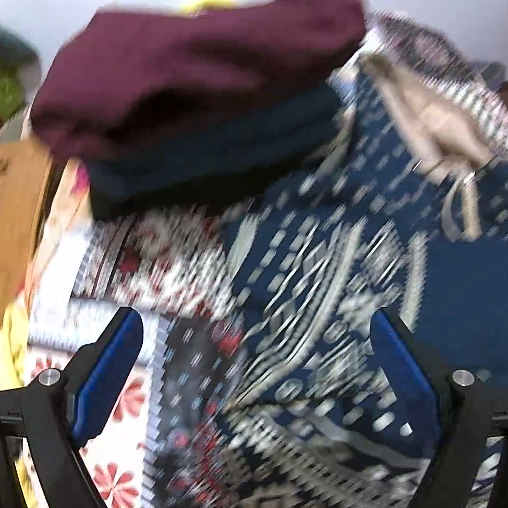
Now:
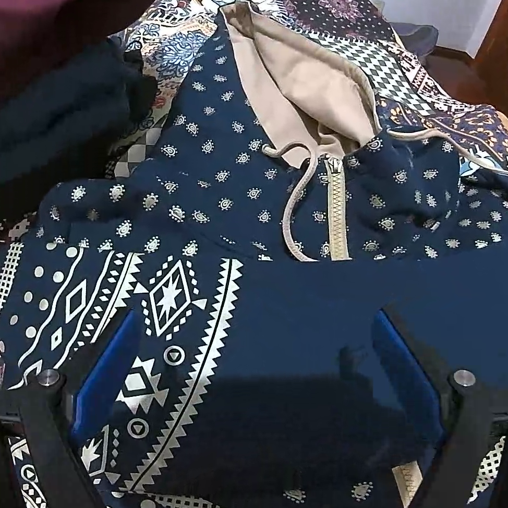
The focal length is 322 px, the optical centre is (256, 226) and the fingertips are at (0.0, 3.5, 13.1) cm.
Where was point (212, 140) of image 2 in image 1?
[385, 156]
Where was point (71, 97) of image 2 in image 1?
[313, 112]
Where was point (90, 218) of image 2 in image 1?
[312, 203]
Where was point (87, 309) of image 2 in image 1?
[323, 266]
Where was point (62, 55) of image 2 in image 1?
[318, 81]
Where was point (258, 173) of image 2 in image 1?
[417, 182]
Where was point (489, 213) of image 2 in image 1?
out of view
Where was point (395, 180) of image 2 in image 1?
[504, 189]
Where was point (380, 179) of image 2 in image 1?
[495, 189]
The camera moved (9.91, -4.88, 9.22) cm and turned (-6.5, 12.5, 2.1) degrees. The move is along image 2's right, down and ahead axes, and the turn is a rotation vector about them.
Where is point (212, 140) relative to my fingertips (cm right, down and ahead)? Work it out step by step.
In image 1: (385, 156)
Lens distortion: too large to triangulate
Depth: about 24.6 cm
Right of the camera: about -3.5 cm
Down from the camera: about -6.8 cm
Offset = (right, down, depth) - fingertips = (-3.5, -6.8, 24.6) - (0.0, 3.5, 13.1) = (-3.5, -10.3, 11.5) cm
Between the fingers? no
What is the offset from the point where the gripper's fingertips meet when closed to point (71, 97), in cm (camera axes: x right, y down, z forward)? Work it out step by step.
In image 1: (313, 112)
Lens distortion: too large to triangulate
Depth: about 16.0 cm
Right of the camera: about -11.3 cm
Down from the camera: about -7.8 cm
Offset = (right, down, depth) - fingertips = (-11.3, -7.8, 16.0) - (0.0, 3.5, 13.1) = (-11.3, -11.3, 2.9) cm
Between the fingers? no
